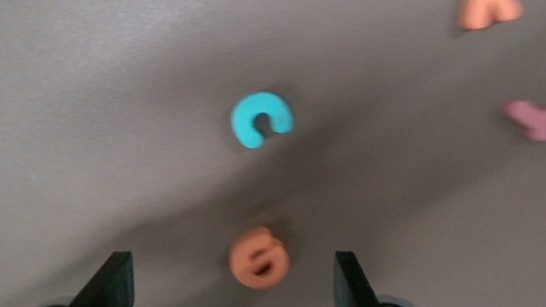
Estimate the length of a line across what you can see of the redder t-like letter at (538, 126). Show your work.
True span: about 1.6 cm
Endpoints: (536, 140), (543, 106)
Apparent span = sqrt((543 - 536)^2 + (140 - 106)^2) = 35 px
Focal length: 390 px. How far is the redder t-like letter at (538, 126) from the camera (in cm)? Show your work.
Depth = focal length * true span / apparent span = 390 * 1.6 / 35 = 17.8 cm
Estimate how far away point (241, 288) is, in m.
0.19
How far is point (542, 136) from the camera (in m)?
0.18
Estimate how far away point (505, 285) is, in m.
0.20
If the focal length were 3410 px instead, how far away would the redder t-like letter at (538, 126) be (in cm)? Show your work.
Depth = focal length * true span / apparent span = 3410 * 1.6 / 35 = 155.9 cm
